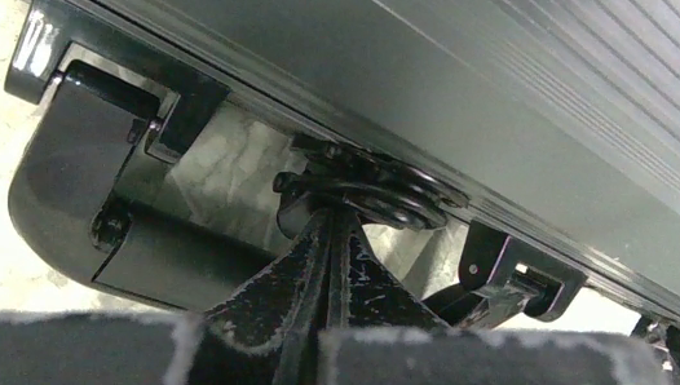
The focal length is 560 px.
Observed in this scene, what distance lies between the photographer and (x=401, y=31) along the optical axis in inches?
2.84

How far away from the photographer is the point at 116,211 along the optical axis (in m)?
0.134

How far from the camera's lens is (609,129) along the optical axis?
0.300 ft

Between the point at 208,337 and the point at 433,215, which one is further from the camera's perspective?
the point at 433,215

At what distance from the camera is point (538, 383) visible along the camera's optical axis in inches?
1.26

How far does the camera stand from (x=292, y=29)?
7.1 centimetres

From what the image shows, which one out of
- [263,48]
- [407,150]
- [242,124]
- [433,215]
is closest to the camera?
[263,48]

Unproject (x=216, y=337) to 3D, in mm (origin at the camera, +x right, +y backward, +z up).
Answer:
(-9, -40, -10)

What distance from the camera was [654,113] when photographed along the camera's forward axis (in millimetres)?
97

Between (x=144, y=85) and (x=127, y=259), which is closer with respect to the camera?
(x=144, y=85)

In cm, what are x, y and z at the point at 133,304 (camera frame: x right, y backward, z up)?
(-5.7, -15.9, -3.1)

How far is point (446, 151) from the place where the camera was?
87mm

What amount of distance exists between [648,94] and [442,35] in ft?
0.153

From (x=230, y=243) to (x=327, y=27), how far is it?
90mm

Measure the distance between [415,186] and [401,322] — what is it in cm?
4.3

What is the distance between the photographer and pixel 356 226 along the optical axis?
0.128 m

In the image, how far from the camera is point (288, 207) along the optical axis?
0.145m

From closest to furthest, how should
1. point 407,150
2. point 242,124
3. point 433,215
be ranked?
point 407,150 → point 433,215 → point 242,124

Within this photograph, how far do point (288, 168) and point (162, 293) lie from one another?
5.2 cm

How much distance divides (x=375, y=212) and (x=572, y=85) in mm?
55

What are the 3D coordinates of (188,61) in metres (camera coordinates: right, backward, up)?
(-0.028, -0.102, 0.024)

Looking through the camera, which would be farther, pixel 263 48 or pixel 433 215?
pixel 433 215
